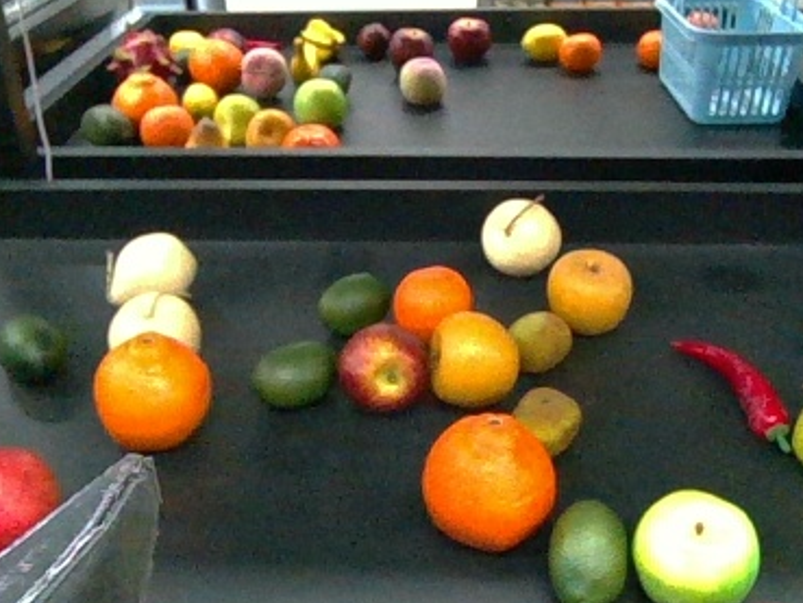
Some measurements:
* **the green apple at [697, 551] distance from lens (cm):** 58.0
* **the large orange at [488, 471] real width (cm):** 9.6
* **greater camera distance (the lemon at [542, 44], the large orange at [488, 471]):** lemon
